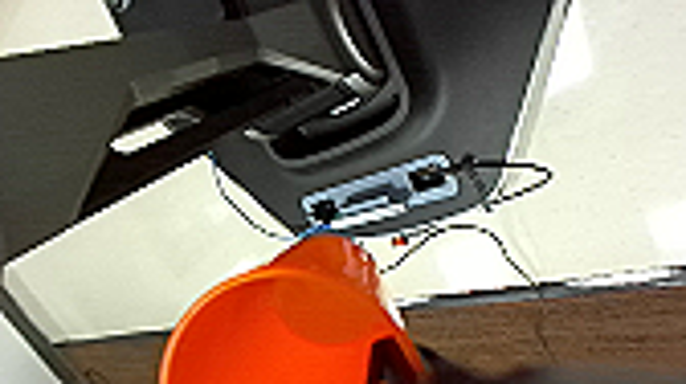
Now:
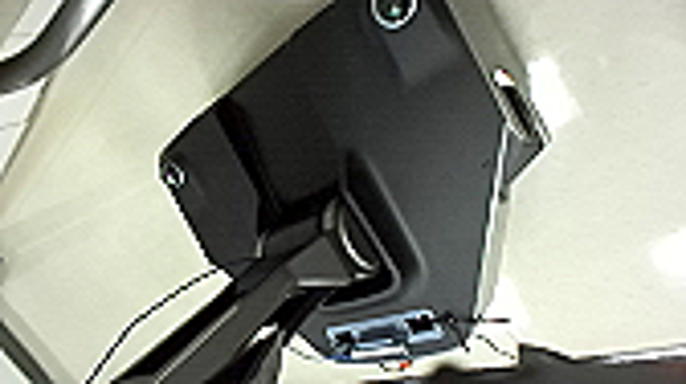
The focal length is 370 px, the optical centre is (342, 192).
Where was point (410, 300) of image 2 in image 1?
[417, 145]
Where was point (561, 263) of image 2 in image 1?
[600, 154]
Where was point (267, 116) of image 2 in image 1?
out of view
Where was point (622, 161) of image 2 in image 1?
out of view
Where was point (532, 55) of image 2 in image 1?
out of view
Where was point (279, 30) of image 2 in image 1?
out of view
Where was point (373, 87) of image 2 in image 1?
out of view
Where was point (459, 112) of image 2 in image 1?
out of view
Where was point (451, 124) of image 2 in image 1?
out of view
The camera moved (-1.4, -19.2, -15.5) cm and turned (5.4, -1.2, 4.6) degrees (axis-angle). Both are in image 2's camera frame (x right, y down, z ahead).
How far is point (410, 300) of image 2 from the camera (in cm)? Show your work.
Same point in image 1: (417, 145)
Lens distortion: small
Without the rotation = (417, 145) rotated by (-5.4, 1.2, -4.6) degrees = (422, 174)
Parallax in y = 174 - 300 = -126 px
Pixels from centre = 174 - 192 = -18 px
Depth = (focal length × move down - pixels from centre × move ahead) / parallax = (370 × (-19.2) - (-18) × (-15.5)) / (-126) = (-7104 - 279) / (-126) = -7383 / (-126) = 58.6 cm
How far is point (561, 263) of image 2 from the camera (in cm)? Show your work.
Same point in image 1: (600, 154)
Lens distortion: small
Without the rotation = (600, 154) rotated by (-5.4, 1.2, -4.6) degrees = (607, 168)
Parallax in y = 168 - 263 = -95 px
Pixels from centre = 168 - 192 = -24 px
Depth = (focal length × move down - pixels from centre × move ahead) / parallax = (370 × (-19.2) - (-24) × (-15.5)) / (-95) = (-7104 - 372) / (-95) = -7476 / (-95) = 78.7 cm
